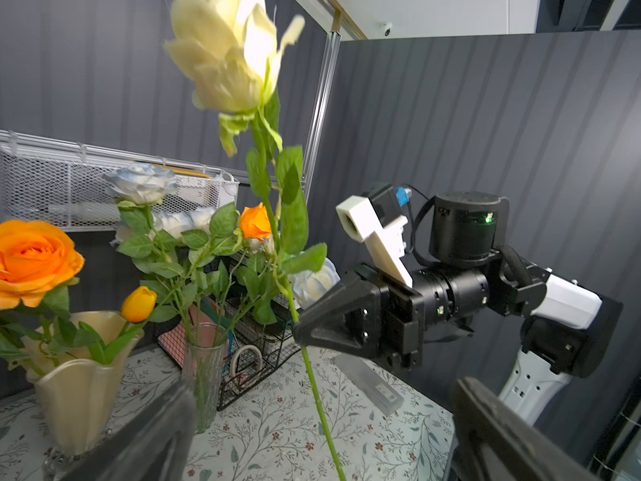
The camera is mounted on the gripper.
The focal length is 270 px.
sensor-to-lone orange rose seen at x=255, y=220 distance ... 0.459 metres
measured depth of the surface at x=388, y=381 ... 0.807 metres
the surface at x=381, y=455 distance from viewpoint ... 0.582 metres
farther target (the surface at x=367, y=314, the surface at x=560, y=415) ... the surface at x=560, y=415
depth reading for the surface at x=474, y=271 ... 0.264 metres
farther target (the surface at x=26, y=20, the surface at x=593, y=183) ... the surface at x=593, y=183
